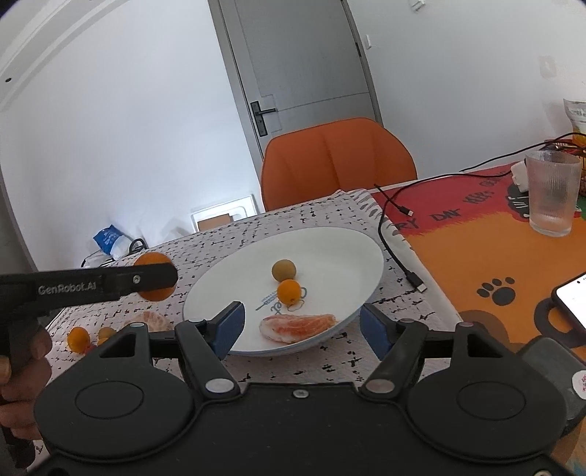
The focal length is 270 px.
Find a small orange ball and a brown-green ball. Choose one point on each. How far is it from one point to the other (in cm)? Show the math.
Small orange ball: pixel (289, 290), depth ≈ 26.1 cm
Brown-green ball: pixel (284, 270), depth ≈ 30.2 cm
Gap across the image ≈ 1.7 cm
Depth gap = 30.2 - 26.1 = 4.1 cm
Total distance = √(gap across the image² + depth gap²) = √(1.7² + 4.1²) = 4.4 cm
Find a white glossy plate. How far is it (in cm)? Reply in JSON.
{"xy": [338, 263], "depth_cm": 29.8}
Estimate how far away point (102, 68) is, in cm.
131.1
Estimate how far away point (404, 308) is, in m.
0.226
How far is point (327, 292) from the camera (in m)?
0.272
